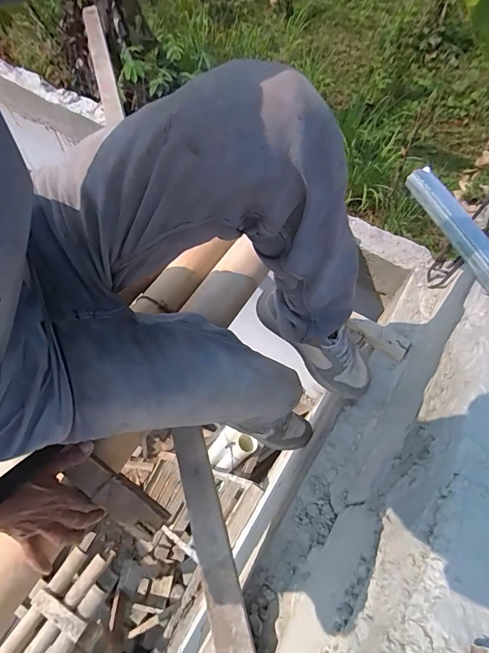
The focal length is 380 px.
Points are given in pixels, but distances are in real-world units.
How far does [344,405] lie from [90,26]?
131.1 cm

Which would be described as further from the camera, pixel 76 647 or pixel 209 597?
pixel 76 647

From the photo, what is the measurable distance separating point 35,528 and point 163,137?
0.499 m

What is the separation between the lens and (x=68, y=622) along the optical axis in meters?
1.665

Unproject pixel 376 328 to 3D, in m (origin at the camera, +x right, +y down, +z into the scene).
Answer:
(0.282, 0.005, 0.815)

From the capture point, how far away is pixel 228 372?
0.563 meters

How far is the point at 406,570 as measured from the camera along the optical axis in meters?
0.345

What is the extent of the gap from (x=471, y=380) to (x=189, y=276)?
46.8 centimetres

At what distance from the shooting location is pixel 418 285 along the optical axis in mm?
878

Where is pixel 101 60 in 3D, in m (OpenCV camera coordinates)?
(-0.406, -0.754, 1.081)

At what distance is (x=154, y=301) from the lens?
671 mm

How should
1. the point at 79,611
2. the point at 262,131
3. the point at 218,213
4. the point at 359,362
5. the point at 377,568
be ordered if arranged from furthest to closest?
1. the point at 79,611
2. the point at 359,362
3. the point at 377,568
4. the point at 218,213
5. the point at 262,131

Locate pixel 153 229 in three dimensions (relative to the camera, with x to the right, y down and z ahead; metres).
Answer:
(-0.084, -0.090, 0.354)

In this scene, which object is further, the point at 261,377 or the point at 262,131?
the point at 261,377

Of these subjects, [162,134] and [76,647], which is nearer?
[162,134]

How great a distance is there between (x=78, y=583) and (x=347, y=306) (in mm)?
1902

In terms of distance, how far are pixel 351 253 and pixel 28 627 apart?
2182mm

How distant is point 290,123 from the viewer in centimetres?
26.3

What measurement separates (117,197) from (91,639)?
2251 millimetres

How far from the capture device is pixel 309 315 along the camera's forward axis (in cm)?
57.8

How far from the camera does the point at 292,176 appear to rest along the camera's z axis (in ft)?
0.938

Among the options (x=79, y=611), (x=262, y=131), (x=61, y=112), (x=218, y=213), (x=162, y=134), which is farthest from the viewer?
(x=79, y=611)

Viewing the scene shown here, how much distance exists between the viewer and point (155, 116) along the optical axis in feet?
0.942
